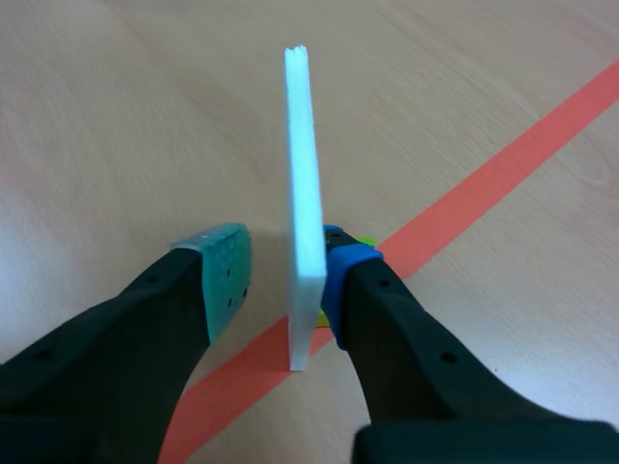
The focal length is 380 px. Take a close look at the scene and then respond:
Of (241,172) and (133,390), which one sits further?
(241,172)

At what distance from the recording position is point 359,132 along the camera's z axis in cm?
22.0

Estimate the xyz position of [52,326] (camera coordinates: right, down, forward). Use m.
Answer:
(-0.110, 0.040, 0.157)

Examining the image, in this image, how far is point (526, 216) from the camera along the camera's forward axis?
0.20 meters

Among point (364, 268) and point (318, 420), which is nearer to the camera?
point (364, 268)

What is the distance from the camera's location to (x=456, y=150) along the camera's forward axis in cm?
21.8

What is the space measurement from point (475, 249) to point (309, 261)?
0.477ft

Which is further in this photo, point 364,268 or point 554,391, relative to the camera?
point 554,391

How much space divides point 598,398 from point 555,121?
0.16 m

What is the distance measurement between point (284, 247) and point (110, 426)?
0.12 m

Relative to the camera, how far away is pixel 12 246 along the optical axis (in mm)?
173

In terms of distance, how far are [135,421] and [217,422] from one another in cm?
7.1

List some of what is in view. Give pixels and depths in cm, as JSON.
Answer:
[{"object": "leaf card", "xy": [305, 193], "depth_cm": 7.1}]

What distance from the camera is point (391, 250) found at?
0.601 ft

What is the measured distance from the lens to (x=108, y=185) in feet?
0.63

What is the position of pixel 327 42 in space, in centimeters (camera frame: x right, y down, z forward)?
(0.8, -13.0, 25.9)

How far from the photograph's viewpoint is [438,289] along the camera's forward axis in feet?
0.57

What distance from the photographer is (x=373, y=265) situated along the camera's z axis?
0.313 feet
